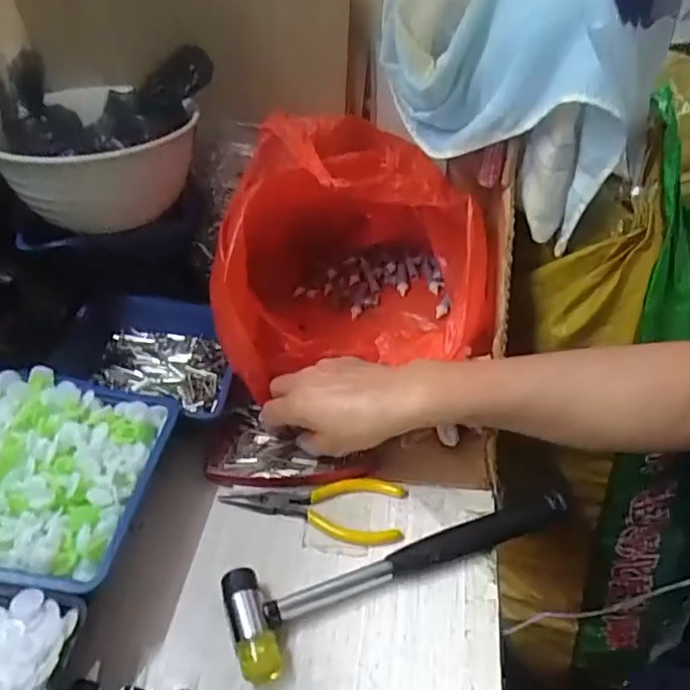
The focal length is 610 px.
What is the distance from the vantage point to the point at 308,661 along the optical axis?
35.7 cm

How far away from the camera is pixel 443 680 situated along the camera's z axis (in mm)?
346

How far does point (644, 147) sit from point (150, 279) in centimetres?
42.8

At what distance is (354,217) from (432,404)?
24.6 cm

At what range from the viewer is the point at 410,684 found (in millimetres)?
346

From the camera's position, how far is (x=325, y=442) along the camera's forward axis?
416 mm

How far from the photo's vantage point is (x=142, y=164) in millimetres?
436

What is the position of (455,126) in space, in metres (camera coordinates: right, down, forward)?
(0.087, -0.172, 0.485)

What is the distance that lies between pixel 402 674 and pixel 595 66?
374mm

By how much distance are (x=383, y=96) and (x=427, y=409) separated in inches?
14.44

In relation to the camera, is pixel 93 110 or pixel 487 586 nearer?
pixel 487 586

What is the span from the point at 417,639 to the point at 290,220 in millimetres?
379

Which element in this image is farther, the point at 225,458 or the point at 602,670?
the point at 602,670

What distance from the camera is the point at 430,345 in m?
0.480

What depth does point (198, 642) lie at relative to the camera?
0.369m

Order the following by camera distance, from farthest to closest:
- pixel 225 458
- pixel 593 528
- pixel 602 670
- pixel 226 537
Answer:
pixel 602 670 > pixel 593 528 > pixel 225 458 > pixel 226 537

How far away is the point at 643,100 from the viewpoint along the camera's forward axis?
0.366 meters

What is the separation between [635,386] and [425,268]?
290 mm

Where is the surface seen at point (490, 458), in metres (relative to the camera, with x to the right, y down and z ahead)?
(0.107, 0.083, 0.449)

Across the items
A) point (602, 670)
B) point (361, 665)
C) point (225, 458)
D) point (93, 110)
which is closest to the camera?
point (361, 665)

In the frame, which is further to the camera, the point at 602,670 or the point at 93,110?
the point at 602,670

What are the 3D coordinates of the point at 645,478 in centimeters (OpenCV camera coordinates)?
(26.8, 11.9, 54.7)

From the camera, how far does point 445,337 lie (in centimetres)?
47.5
